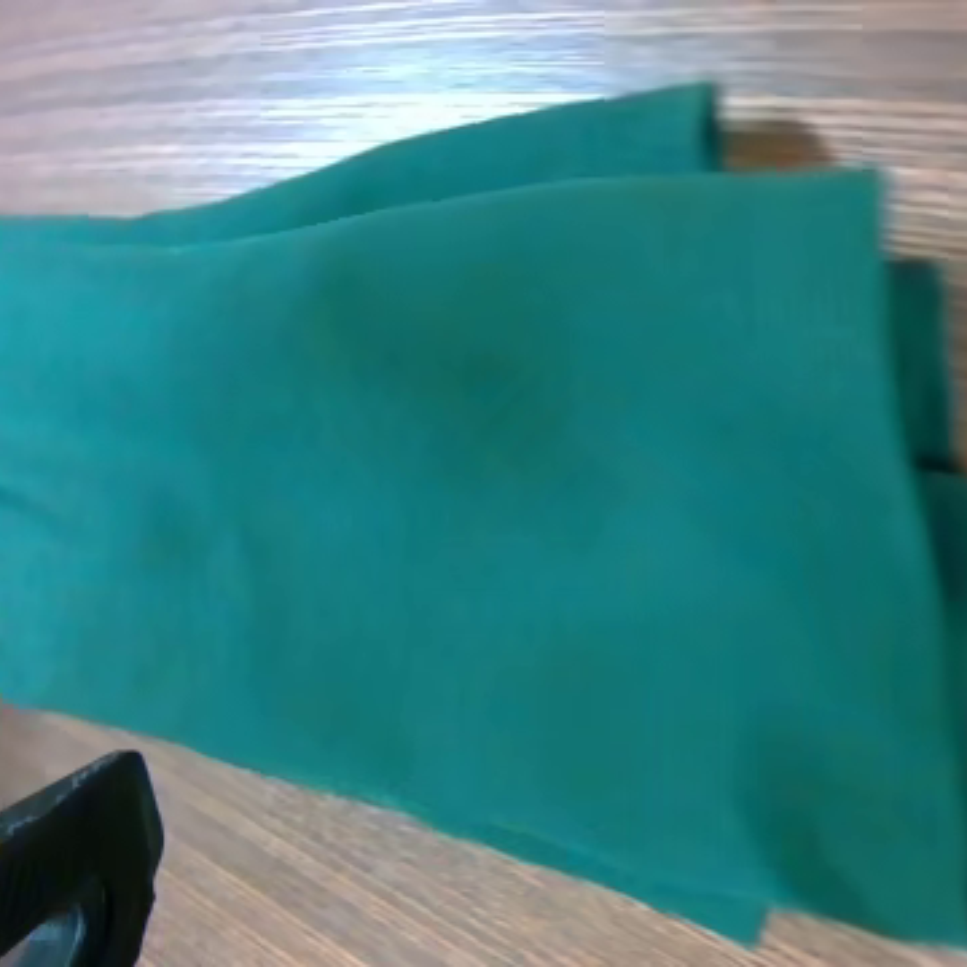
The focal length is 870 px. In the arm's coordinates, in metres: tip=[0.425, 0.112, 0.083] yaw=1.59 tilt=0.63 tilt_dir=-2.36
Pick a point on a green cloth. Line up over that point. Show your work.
Green cloth: pixel (393, 474)
Where the gripper would land: (769, 680)
Gap right in the image ≈ -0.081 m
Gap up in the image ≈ 0.038 m
Image right, in the arm's axes = (cos(yaw), sin(yaw)) = (cos(1.59), sin(1.59)) = (-0.019, 1.000)
Image up, in the arm's axes = (-sin(yaw), cos(yaw)) = (-1.000, -0.019)
Move = gap right × image right + gap up × image up = -0.081 × (-0.019, 1.000) + 0.038 × (-1.000, -0.019) = (-0.036, -0.082) m
Goal = tip + move = (0.425, 0.112) + (-0.036, -0.082) = (0.389, 0.030) m
Distance to move = √((-0.036)² + (-0.082)²) = 0.090 m
Lined up to begin with (within 0.02 m)? 0.090 ≥ 0.02, so no
